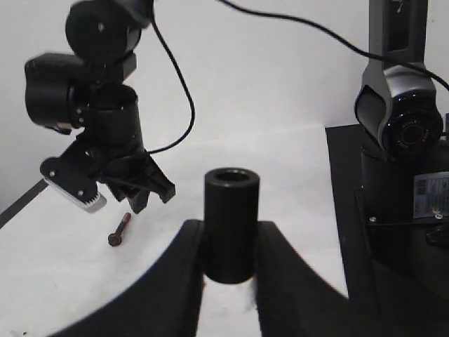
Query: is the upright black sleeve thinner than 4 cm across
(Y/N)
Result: Y.
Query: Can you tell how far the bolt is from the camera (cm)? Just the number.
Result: 52.2
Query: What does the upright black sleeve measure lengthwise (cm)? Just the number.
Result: 3.6
